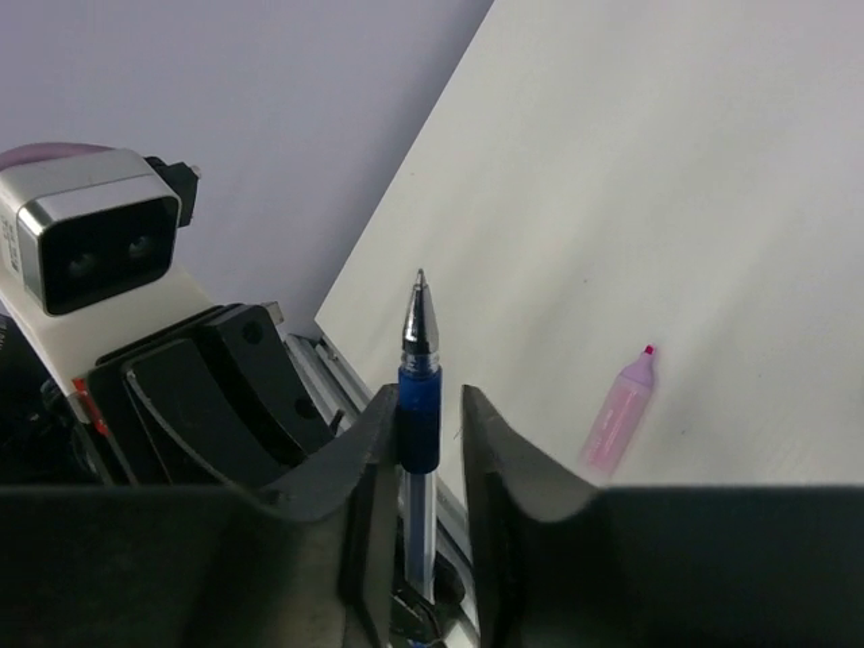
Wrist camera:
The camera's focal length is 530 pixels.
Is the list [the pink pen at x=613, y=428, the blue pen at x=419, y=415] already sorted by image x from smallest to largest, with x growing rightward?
no
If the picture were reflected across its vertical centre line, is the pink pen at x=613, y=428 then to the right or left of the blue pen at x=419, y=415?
left
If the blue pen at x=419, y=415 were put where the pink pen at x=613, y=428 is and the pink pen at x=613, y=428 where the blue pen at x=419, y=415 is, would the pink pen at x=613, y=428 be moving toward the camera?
yes
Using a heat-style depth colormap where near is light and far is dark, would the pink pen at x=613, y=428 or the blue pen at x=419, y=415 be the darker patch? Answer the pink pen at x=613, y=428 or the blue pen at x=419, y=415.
the pink pen
